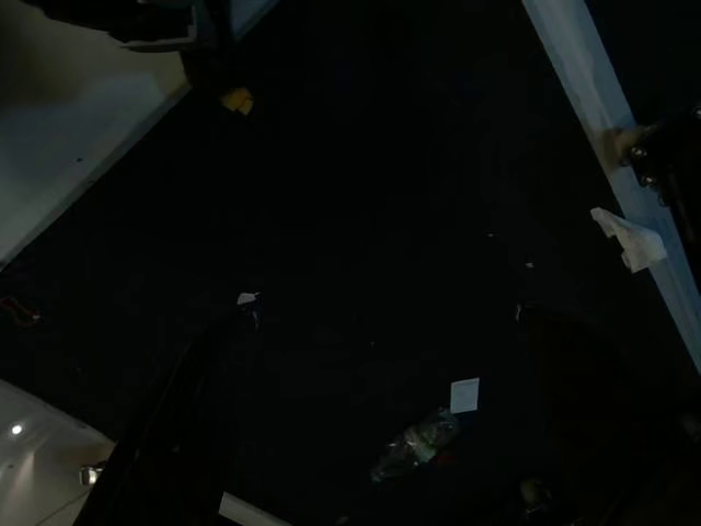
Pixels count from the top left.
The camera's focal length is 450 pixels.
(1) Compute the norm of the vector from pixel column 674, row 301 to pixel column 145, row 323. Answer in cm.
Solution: 55.0 cm
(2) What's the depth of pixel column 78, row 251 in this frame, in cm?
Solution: I'd estimate 37.7 cm.
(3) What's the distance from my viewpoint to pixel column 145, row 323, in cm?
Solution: I'd estimate 42.2 cm.
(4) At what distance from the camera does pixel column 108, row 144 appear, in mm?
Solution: It's 335 mm away.
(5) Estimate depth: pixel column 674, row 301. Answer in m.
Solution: 0.483 m.
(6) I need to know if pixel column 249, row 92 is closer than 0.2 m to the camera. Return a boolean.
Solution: false
